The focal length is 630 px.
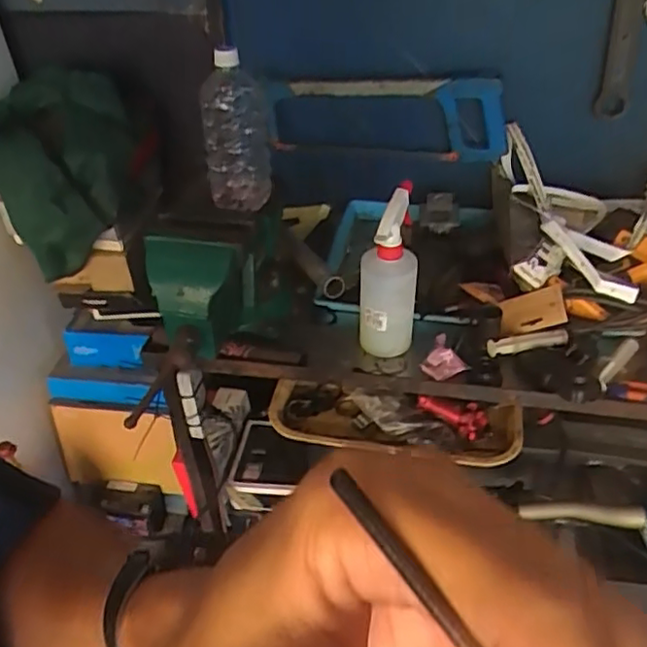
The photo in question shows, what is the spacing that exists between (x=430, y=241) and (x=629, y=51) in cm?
37.0

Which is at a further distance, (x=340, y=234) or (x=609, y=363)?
(x=340, y=234)

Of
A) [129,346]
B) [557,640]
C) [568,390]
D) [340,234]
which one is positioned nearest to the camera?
[557,640]

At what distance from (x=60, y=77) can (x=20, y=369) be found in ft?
1.723

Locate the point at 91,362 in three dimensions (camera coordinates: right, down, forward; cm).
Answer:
(-44.0, 7.5, 119.6)

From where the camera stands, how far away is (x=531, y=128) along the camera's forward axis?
966mm

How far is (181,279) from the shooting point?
75.5cm

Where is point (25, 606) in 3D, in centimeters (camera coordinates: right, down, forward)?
(-13.8, 13.1, 29.1)

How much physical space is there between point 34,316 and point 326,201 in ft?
1.869

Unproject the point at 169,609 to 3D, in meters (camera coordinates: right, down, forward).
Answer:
(-0.047, 0.087, 0.192)

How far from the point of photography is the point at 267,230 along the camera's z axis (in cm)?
94.4

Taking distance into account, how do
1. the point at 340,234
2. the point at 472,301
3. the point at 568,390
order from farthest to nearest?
1. the point at 340,234
2. the point at 472,301
3. the point at 568,390

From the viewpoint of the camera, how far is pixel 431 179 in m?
1.045

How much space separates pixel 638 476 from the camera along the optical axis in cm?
93.3

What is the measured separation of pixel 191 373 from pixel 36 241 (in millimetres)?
340

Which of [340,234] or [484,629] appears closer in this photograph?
[484,629]

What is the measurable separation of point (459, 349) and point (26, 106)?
29.76 inches

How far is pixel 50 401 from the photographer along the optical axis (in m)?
1.219

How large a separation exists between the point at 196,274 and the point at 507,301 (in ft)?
1.379

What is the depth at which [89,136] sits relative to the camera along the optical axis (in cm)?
96.2

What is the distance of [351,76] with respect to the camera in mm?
917

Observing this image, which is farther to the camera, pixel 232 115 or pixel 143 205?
pixel 143 205

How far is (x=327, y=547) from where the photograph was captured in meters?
0.137
